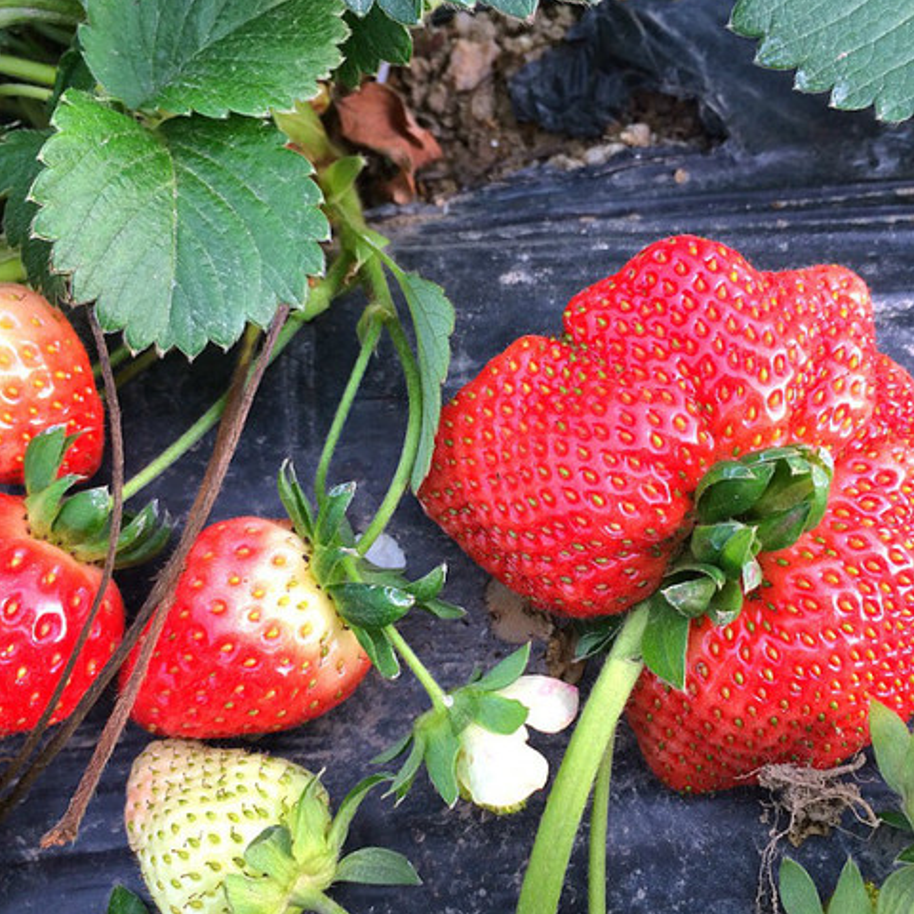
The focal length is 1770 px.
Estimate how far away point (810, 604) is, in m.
0.253
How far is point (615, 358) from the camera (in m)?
0.260
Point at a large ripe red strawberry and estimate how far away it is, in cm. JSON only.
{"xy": [732, 412], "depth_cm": 25.4}
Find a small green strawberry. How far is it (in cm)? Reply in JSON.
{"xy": [250, 852], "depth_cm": 24.1}
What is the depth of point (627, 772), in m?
0.284
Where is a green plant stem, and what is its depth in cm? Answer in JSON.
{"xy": [566, 825], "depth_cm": 25.3}
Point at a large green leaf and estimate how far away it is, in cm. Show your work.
Position in the image: (178, 221)
Edge pixels: (40, 176), (318, 271)
Size in pixels = sqrt((318 - 40)^2 + (271 - 176)^2) = 294 px
True size ≈ 4.3 cm
Depth = focal length * true size / size in pixels = 1770 * 4.3 / 294 = 25.9 cm
